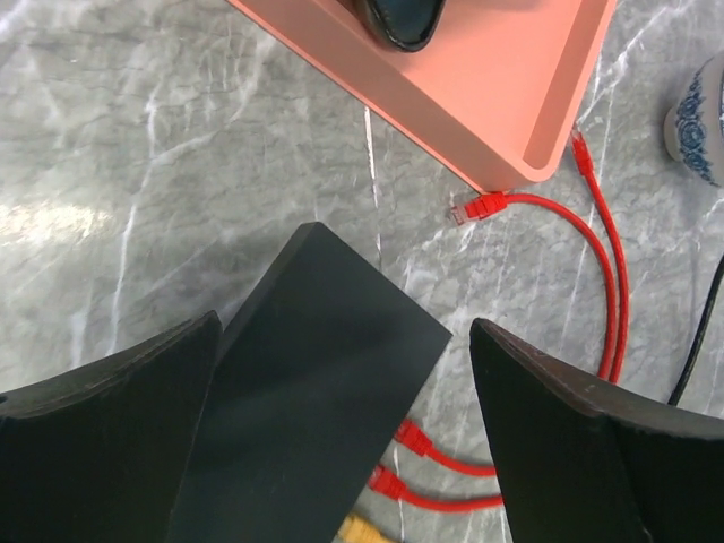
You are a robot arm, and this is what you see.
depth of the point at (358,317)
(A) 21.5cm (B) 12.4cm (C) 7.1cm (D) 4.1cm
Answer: (A)
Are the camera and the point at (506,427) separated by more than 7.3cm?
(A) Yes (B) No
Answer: (A)
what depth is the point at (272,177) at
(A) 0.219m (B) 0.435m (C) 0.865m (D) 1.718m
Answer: (A)
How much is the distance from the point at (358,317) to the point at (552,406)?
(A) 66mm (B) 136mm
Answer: (B)
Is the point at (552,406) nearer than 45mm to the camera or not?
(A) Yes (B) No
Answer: (B)
